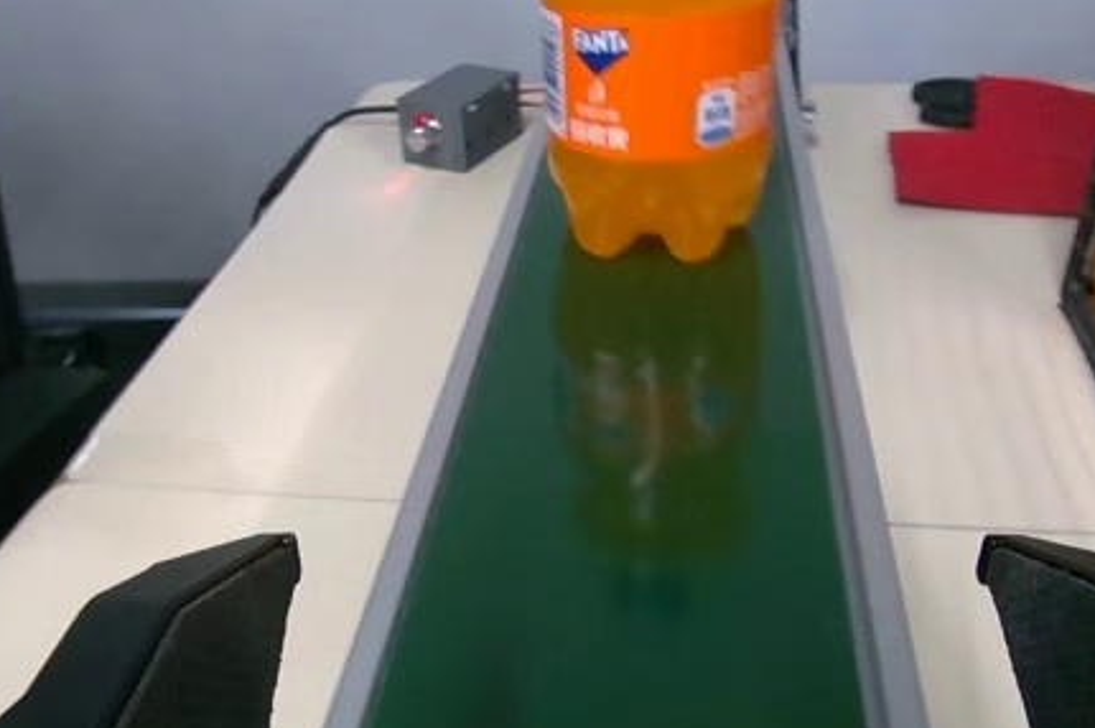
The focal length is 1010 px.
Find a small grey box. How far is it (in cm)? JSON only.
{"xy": [459, 115], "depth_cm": 52.6}
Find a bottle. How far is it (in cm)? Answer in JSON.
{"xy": [663, 57], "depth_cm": 25.8}
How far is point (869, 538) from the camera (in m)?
0.196
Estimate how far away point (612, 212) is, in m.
0.286
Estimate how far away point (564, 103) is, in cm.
27.9
